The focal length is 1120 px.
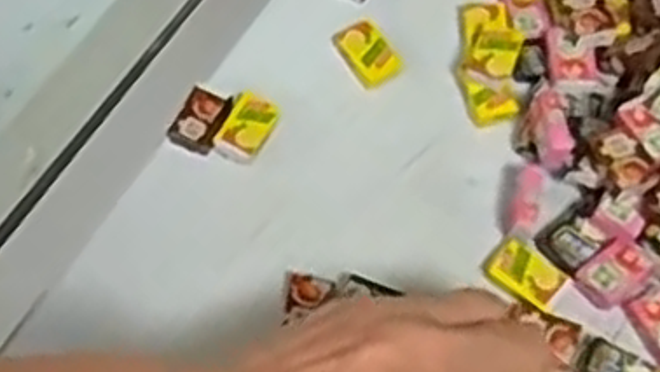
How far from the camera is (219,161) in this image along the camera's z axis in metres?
0.429

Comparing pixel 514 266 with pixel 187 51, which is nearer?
pixel 514 266

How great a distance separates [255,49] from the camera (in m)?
0.453

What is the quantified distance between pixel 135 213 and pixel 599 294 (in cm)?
17.1

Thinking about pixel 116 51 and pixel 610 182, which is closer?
pixel 610 182

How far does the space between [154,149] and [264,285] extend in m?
0.068

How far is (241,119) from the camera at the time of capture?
1.408 ft

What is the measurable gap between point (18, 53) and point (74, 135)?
0.161 ft

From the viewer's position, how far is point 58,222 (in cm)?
41.6

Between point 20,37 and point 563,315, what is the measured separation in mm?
242

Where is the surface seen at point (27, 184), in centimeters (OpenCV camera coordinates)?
(-11.6, -0.1, 42.4)

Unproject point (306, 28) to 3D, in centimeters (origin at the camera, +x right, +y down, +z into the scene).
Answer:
(-1.0, -6.4, 45.7)

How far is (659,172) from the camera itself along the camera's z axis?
408mm

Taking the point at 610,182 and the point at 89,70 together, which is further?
the point at 89,70

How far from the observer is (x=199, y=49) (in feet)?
1.489

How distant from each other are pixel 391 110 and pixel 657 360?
0.440ft

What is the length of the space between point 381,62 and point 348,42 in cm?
1.6

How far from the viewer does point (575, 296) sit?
409 mm

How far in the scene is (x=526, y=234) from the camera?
417 mm

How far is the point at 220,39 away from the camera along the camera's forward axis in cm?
45.6

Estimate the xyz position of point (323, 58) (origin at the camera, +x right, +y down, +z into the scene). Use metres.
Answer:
(-0.002, -0.051, 0.450)
